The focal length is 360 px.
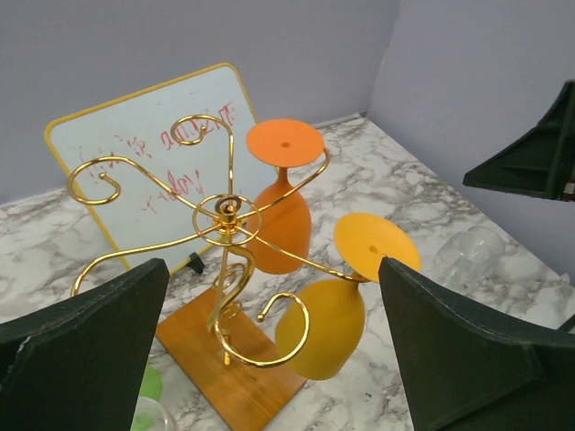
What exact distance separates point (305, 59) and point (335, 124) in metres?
0.229

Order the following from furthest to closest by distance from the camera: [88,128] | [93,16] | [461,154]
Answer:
[461,154]
[93,16]
[88,128]

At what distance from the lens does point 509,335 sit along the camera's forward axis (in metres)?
0.069

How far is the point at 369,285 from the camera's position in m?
0.654

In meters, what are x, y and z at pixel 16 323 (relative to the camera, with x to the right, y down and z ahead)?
(-0.064, 0.025, 0.083)

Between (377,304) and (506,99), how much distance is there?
528 millimetres

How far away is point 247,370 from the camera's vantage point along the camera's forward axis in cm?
50.3

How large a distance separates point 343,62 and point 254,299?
0.653m

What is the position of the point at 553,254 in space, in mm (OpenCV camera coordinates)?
(588, 85, 773)

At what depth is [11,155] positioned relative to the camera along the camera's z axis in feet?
2.070

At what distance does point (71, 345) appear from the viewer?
8.4cm

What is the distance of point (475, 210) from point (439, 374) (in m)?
0.857

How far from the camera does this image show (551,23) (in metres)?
0.650

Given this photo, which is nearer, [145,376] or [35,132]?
[145,376]

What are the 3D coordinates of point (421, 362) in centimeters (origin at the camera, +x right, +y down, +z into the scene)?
(3.9, 4.3, 10.3)

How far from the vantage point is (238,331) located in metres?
0.541

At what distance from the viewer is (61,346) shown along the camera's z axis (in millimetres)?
80

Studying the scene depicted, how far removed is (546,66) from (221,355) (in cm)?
78.6

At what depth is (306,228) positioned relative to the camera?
41.5 cm

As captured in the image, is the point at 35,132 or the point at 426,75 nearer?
the point at 35,132

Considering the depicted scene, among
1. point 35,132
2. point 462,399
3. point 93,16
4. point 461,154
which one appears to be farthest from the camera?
point 461,154

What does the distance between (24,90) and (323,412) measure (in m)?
0.681

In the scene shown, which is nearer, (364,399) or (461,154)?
(364,399)
